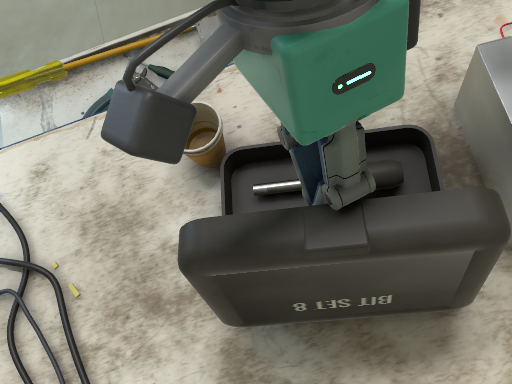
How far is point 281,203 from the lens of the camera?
42.6 cm

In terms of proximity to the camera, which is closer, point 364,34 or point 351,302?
point 364,34

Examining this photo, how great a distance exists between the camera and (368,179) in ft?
0.806

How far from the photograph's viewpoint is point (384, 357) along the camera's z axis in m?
0.372

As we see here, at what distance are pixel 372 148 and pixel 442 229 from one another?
199 millimetres

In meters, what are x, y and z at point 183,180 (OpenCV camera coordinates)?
(-0.068, -0.011, 0.456)

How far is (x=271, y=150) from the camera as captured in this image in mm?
427

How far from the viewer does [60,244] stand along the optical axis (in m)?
0.454

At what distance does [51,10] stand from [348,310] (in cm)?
163.2

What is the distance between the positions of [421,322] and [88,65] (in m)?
0.519

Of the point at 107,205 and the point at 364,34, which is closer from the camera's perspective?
the point at 364,34

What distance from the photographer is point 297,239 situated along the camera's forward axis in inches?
9.85

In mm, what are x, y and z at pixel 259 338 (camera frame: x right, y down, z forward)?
(3, 118, 393)

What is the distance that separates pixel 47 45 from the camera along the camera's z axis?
156.2 cm

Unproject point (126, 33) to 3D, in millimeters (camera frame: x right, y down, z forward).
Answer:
(-404, -494, 1522)

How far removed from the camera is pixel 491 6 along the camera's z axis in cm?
46.5

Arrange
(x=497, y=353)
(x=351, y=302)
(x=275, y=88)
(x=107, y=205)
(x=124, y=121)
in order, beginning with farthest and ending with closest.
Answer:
(x=107, y=205), (x=497, y=353), (x=351, y=302), (x=275, y=88), (x=124, y=121)

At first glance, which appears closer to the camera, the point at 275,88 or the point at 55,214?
the point at 275,88

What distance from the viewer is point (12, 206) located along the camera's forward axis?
1.569 feet

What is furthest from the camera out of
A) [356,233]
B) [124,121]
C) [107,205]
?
[107,205]

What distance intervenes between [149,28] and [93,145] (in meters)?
0.232

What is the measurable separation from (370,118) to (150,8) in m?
1.287
